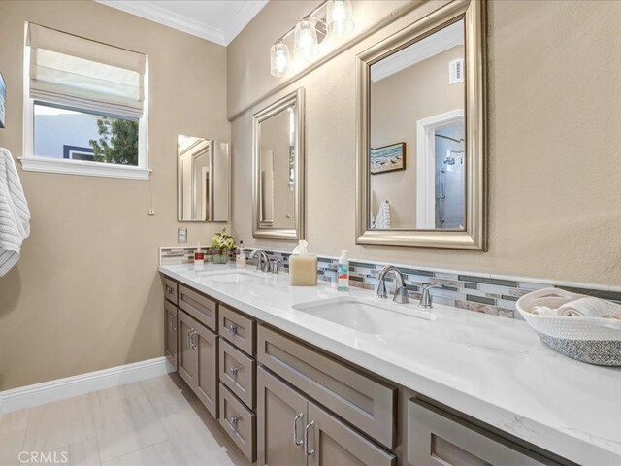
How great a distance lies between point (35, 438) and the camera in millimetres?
1793

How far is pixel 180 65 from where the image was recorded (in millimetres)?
2662

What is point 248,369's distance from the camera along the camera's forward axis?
1.36 metres

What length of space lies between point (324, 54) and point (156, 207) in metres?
1.65

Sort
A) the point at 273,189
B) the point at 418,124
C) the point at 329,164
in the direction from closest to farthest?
the point at 418,124, the point at 329,164, the point at 273,189

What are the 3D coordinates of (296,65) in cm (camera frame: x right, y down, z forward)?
(-9, -101, 202)

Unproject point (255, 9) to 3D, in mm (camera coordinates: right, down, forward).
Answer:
(-396, -1614, 2404)

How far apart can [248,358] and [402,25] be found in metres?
1.53

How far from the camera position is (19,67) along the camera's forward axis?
2084mm

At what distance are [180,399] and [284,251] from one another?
3.90 ft

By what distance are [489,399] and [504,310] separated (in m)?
0.61

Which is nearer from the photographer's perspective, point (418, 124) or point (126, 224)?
point (418, 124)

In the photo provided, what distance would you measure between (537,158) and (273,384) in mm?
1142

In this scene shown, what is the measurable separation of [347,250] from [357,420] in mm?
932

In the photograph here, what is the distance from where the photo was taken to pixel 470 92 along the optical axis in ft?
3.82

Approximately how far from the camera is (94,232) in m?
2.33

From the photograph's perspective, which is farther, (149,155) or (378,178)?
(149,155)

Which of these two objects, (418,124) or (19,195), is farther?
(19,195)

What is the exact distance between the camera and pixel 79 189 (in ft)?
7.44

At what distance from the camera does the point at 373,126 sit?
1554 millimetres

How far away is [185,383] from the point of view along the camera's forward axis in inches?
93.4

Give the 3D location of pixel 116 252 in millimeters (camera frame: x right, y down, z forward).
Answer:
(-1398, 144, 2406)

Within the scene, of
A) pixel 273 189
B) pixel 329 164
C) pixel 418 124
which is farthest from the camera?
pixel 273 189
